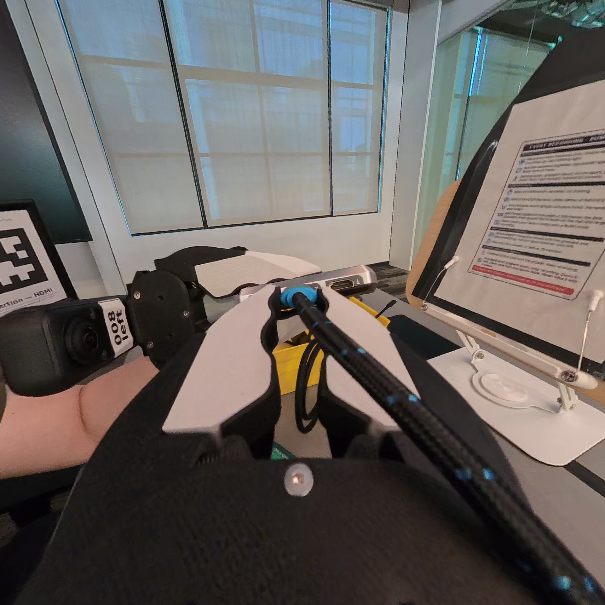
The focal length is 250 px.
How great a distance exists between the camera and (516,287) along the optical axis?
32.8 cm

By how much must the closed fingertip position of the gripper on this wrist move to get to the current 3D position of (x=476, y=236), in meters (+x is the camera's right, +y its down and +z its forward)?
(0.264, -0.092, 0.237)

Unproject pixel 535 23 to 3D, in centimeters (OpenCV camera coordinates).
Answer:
(294.6, -353.6, 321.3)

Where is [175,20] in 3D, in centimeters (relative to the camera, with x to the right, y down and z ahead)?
(-107.0, -237.7, 213.6)

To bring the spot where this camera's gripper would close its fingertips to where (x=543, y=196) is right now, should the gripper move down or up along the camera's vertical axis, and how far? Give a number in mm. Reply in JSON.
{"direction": "up", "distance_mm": 124}

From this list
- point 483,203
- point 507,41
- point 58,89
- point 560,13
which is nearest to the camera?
point 483,203

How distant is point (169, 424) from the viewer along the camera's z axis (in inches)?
2.52

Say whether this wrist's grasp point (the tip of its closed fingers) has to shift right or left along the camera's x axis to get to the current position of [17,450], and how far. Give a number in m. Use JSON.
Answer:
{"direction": "left", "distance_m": 0.322}

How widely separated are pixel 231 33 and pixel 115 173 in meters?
1.654

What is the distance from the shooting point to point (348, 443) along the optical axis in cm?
7.3

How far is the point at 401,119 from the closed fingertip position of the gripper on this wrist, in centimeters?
385.0

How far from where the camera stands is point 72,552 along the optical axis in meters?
0.044

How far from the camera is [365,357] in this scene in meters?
0.073

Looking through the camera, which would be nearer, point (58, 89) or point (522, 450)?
point (522, 450)

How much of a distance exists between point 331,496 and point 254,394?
0.105 ft

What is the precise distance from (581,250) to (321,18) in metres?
3.554

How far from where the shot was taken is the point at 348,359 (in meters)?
0.075

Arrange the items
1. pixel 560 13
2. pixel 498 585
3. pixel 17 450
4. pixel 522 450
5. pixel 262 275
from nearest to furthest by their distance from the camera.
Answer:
pixel 498 585
pixel 262 275
pixel 17 450
pixel 522 450
pixel 560 13

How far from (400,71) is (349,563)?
4.070m

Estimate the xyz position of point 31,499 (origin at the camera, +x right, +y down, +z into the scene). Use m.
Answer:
(-0.452, 0.328, 0.423)

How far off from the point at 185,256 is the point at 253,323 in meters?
0.118

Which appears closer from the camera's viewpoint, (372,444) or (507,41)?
(372,444)

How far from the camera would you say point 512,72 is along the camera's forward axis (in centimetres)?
355.6

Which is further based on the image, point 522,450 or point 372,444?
point 522,450

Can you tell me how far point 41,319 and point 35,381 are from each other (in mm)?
29

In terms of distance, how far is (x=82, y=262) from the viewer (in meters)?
2.200

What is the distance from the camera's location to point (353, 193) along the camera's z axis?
327.5cm
